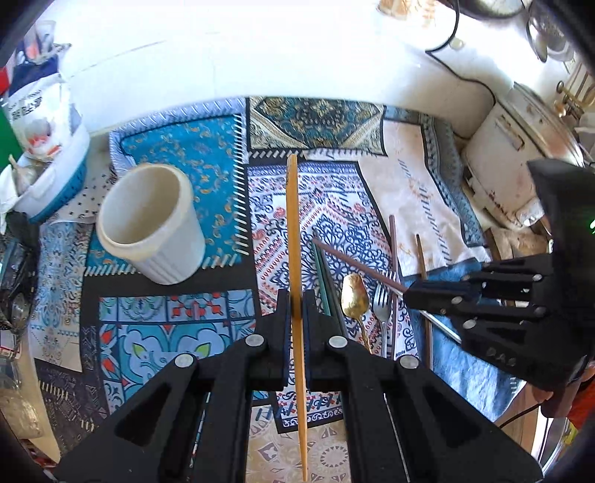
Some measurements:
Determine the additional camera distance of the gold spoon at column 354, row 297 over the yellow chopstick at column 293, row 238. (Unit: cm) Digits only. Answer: 10.8
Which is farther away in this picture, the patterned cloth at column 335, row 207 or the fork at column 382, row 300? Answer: patterned cloth
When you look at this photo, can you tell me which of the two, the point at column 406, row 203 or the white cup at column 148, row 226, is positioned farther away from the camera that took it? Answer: point at column 406, row 203
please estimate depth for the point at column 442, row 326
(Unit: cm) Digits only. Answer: 23.0
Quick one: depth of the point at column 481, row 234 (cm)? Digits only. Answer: 32.9
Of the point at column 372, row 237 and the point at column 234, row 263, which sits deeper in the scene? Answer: point at column 372, row 237
